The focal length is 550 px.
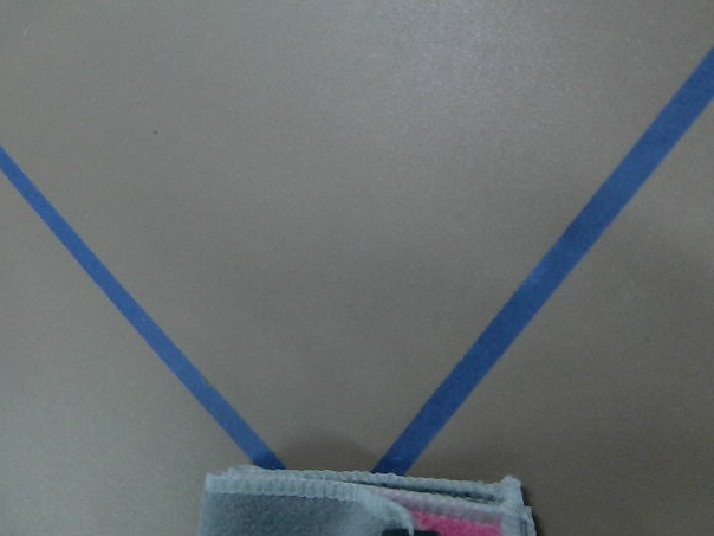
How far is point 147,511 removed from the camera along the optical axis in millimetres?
253

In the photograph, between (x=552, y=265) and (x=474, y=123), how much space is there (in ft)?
0.197

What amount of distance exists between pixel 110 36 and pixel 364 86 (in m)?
0.156

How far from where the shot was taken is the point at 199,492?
242 mm

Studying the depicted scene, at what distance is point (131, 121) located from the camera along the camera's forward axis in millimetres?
277

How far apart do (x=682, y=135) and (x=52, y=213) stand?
296 millimetres

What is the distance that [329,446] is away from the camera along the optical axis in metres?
0.217

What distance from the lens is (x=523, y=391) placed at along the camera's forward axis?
18.8 centimetres

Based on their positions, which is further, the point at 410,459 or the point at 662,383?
the point at 410,459

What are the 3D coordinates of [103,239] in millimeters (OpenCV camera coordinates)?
(-129, -14, 279)

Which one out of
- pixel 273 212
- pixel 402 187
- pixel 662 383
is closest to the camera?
pixel 662 383

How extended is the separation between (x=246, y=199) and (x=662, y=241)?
0.165 m

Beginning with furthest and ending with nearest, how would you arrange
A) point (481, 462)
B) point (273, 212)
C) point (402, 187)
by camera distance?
point (273, 212) → point (402, 187) → point (481, 462)

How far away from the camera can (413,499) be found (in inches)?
7.41

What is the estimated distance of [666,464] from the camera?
0.554ft

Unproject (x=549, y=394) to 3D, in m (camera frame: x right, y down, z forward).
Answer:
(0.065, 0.043, 0.185)

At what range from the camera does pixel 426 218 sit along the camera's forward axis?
0.208 m

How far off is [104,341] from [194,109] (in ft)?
0.401

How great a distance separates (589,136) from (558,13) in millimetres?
47

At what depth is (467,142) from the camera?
0.668 ft

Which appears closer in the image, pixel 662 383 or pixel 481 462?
pixel 662 383

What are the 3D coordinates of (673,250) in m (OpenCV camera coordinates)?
(0.101, -0.006, 0.173)

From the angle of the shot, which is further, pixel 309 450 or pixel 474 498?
pixel 309 450
